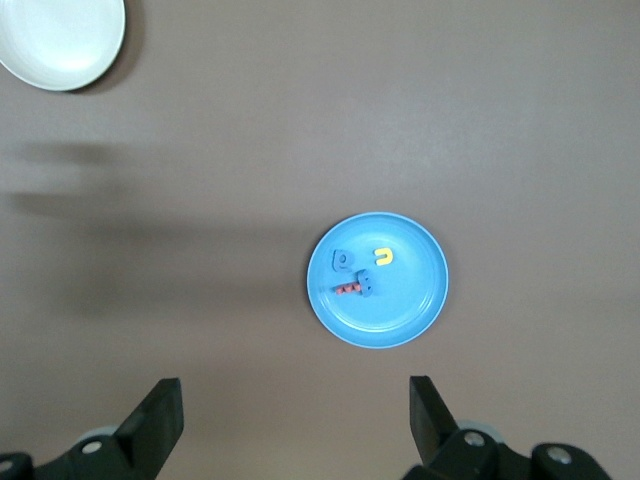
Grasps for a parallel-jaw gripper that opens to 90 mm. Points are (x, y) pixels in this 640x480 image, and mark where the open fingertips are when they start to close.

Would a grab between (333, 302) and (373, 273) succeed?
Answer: No

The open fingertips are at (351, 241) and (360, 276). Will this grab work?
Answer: No

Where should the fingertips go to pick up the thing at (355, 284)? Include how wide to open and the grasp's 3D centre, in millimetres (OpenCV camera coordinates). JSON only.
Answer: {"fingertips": [[347, 271], [358, 304]], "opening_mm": 53, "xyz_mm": [45, 68, 565]}

